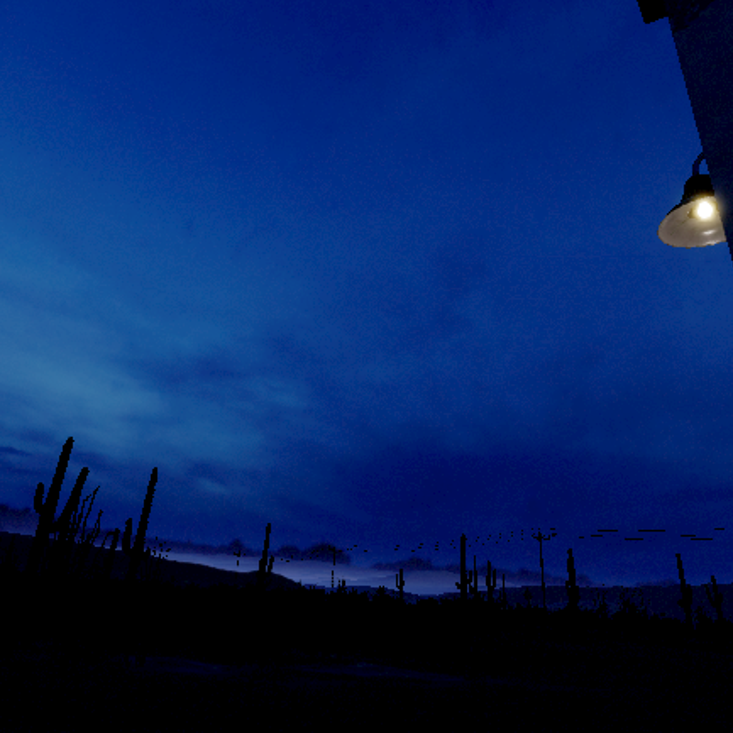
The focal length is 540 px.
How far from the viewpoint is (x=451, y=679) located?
49.6 feet

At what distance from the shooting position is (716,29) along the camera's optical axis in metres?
1.74

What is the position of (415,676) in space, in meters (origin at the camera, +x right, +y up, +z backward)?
(1.27, -8.44, -15.64)

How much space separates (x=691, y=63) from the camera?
1793 mm

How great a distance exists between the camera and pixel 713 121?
168 centimetres

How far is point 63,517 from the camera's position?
2456cm

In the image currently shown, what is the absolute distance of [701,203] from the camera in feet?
9.58

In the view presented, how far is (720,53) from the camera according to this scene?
1715 mm

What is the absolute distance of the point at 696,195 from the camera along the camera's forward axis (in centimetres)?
278

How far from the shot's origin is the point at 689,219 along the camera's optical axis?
2995 mm
